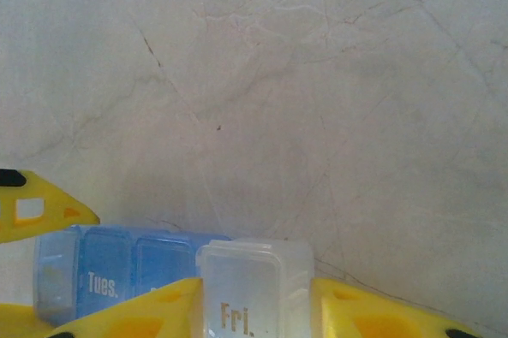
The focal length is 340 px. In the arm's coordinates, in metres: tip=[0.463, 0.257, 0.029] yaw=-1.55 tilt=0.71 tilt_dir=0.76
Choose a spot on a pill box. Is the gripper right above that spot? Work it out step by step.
Pill box: pixel (89, 268)
Where the gripper would land: (255, 297)
Error right in the image ≈ -0.066 m
Error up in the image ≈ 0.001 m
Image right, in the arm's axes = (cos(yaw), sin(yaw)) = (cos(-1.55), sin(-1.55)) = (0.021, -1.000)
Image up, in the arm's axes = (-sin(yaw), cos(yaw)) = (1.000, 0.021)
Move = error right * image right + error up * image up = -0.066 * (0.021, -1.000) + 0.001 * (1.000, 0.021) = (0.000, 0.066) m
Target = tip + move = (0.463, 0.257) + (0.000, 0.066) = (0.463, 0.323) m
Distance to move = sqrt(0.000^2 + 0.066^2) = 0.066 m
Lined up (within 0.02 m)? 0.066 >= 0.02, so no
